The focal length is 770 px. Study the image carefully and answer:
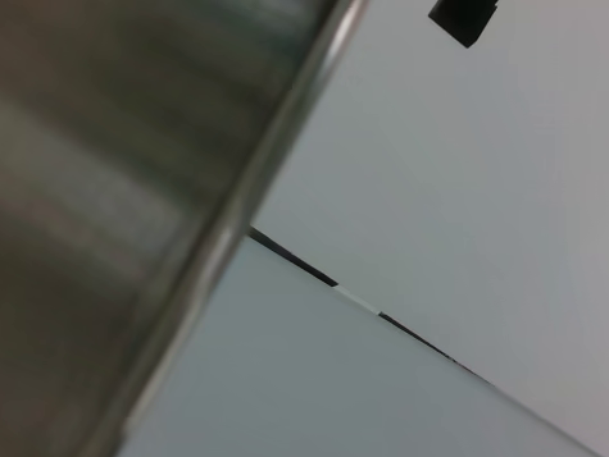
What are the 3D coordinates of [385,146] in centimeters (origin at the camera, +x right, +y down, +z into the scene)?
(7.9, -8.1, 76.4)

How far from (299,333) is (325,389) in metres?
0.066

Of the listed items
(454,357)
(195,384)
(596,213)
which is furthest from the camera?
(454,357)

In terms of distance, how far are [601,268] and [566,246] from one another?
43mm

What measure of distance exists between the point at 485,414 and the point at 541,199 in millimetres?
245

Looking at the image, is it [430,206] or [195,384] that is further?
[430,206]

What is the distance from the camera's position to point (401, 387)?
793 mm

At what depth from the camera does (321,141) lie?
0.773m

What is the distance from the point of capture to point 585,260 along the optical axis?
785 mm

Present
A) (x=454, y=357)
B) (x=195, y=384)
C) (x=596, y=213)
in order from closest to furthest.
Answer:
1. (x=195, y=384)
2. (x=596, y=213)
3. (x=454, y=357)

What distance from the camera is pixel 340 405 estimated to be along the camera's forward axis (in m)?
0.724

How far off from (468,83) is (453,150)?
0.067 m

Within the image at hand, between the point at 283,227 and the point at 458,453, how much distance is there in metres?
0.289

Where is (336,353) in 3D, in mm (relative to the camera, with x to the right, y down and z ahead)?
(32, 126, 775)

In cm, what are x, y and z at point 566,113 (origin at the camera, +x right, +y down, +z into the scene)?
(23.9, -10.6, 71.8)

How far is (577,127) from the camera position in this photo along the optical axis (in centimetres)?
72.2

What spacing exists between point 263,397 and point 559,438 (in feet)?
1.279

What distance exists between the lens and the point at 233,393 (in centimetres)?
66.3

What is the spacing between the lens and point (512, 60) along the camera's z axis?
70.3cm

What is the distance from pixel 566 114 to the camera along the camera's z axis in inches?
28.28

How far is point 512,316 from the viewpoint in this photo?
0.832 meters

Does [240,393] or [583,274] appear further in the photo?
[583,274]

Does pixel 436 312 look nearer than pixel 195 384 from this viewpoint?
No
